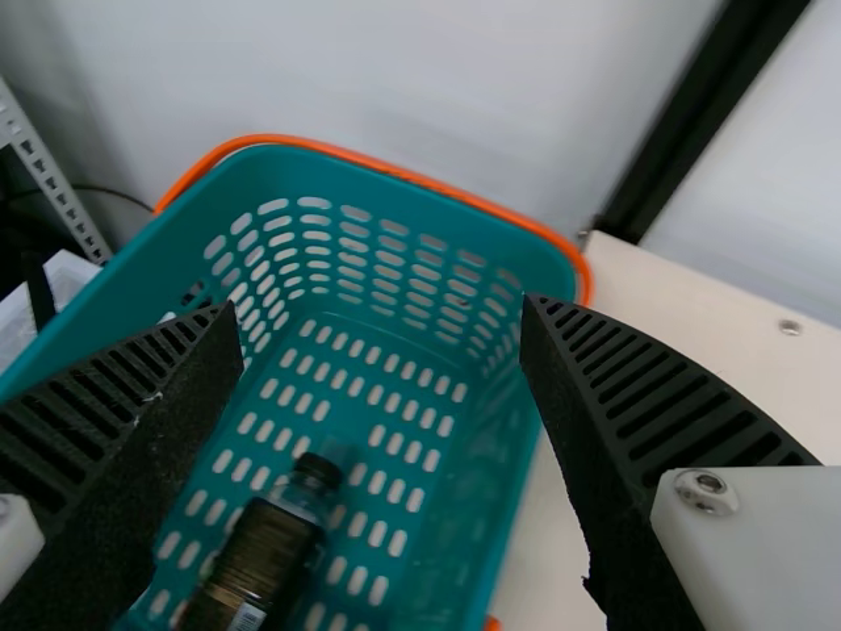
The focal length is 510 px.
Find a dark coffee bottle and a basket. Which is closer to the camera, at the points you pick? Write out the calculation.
Dark coffee bottle: pixel (263, 559), depth ≈ 34.4 cm
Basket: pixel (493, 525), depth ≈ 24.3 cm
Compare the depths: 24.3 < 34.4
Answer: basket
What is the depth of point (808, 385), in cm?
38.1
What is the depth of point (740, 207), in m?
0.424
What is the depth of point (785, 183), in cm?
39.6
